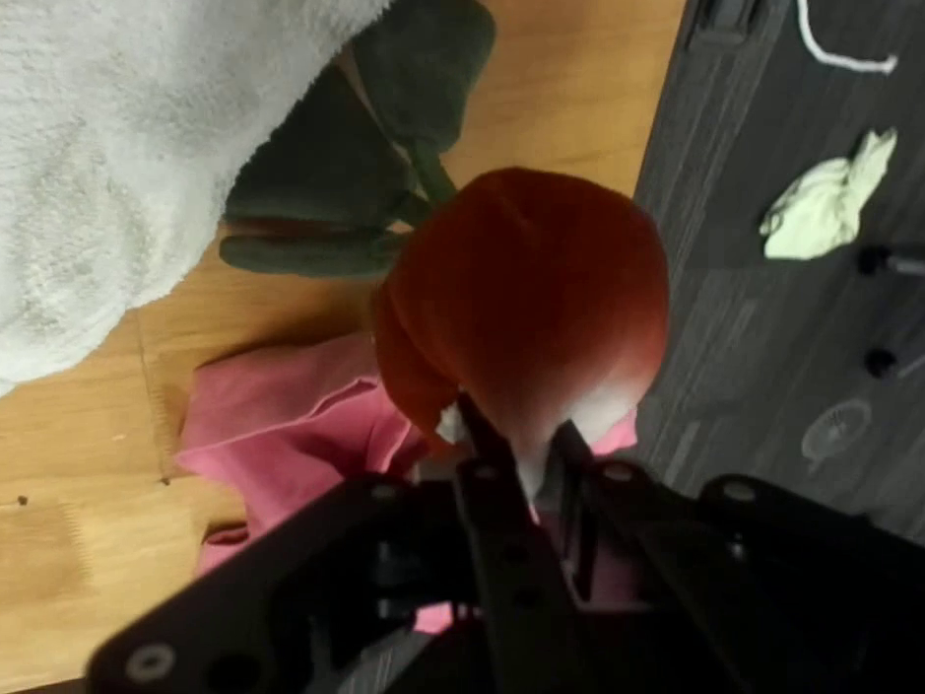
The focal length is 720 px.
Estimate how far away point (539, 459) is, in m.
0.146
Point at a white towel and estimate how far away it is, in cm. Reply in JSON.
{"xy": [82, 180], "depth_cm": 24.7}
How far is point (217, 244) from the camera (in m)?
0.297
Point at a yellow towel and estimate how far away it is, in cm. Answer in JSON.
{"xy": [825, 207], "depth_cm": 134.3}
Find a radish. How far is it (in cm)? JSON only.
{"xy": [535, 280], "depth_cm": 15.3}
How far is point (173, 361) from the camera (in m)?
0.323
